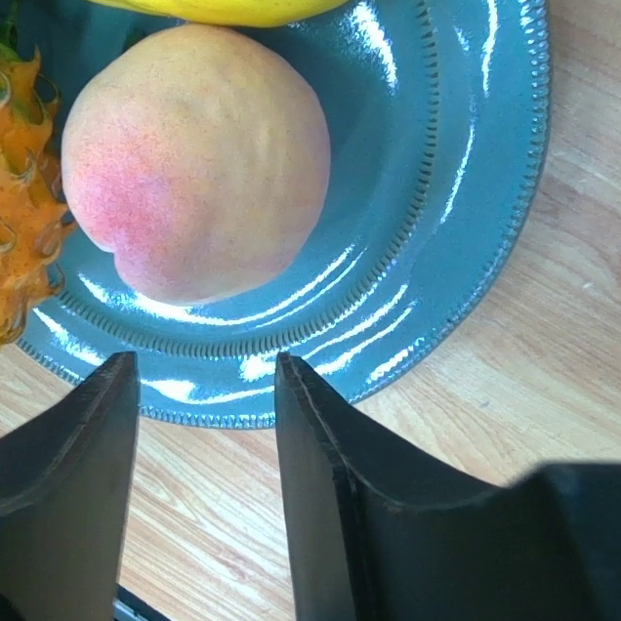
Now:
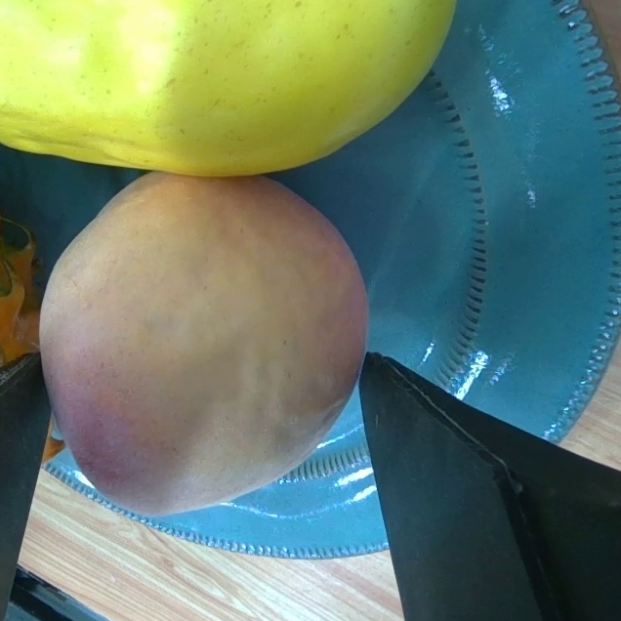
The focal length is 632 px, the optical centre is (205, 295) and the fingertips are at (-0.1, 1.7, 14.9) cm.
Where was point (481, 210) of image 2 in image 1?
[436, 100]
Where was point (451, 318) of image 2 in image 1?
[400, 195]
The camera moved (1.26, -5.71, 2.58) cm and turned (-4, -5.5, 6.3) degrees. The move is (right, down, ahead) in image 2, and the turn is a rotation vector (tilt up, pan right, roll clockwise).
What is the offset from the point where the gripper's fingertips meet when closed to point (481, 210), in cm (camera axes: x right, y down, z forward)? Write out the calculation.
Same point in image 1: (436, 100)
Lens distortion: small
Without the rotation = (436, 100) rotated by (4, 5.5, -6.3) degrees = (487, 12)
Parallax in y = 12 − 210 = -198 px
Pixels from centre = 12 − 295 = -283 px
Depth = (focal length × move down − pixels from centre × move ahead) ÷ parallax = (632 × (-5.71) − (-283) × 2.58) ÷ (-198) = (-3608.72 − (-730.14)) ÷ (-198) = -2878.58 ÷ (-198) = 14.5 cm
Right of the camera = (x − centre x) × depth ÷ focal length = (481 − 205) × 14.5 ÷ 632 = 6.3 cm
Down from the camera = (y − centre y) × depth ÷ focal length = (210 − 295) × 14.5 ÷ 632 = -2.0 cm
Offset = (right, down, depth) − fingertips = (6.3, -2.0, 14.5) − (-0.1, 1.7, 14.9) = (6.4, -3.7, -0.4) cm
Between the fingers? no
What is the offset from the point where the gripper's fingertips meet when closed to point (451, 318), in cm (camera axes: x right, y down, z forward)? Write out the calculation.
Same point in image 1: (400, 195)
Lens distortion: small
Without the rotation = (400, 195) rotated by (4, 5.5, -6.3) degrees = (457, 119)
Parallax in y = 119 − 318 = -199 px
Pixels from centre = 119 − 295 = -176 px
Depth = (focal length × move down − pixels from centre × move ahead) ÷ parallax = (632 × (-5.71) − (-176) × 2.58) ÷ (-199) = (-3608.72 − (-454.08)) ÷ (-199) = -3154.64 ÷ (-199) = 15.9 cm
Right of the camera = (x − centre x) × depth ÷ focal length = (451 − 205) × 15.9 ÷ 632 = 6.2 cm
Down from the camera = (y − centre y) × depth ÷ focal length = (318 − 295) × 15.9 ÷ 632 = 0.6 cm
Offset = (right, down, depth) − fingertips = (6.2, 0.6, 15.9) − (-0.1, 1.7, 14.9) = (6.3, -1.1, 1.0) cm
Between the fingers? no
